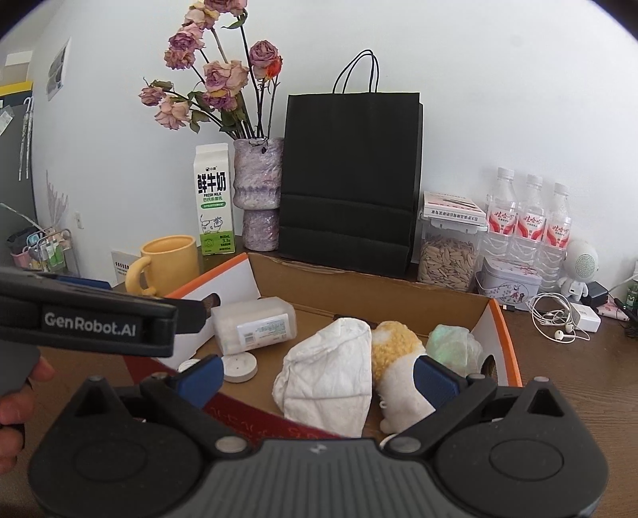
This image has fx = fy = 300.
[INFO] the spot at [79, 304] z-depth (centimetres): 7.5
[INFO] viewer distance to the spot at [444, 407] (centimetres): 7.0
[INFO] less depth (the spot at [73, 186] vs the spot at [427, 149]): spot at [427, 149]
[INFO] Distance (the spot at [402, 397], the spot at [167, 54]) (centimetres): 71.2
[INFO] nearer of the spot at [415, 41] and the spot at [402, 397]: spot at [402, 397]
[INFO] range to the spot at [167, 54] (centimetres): 41.0
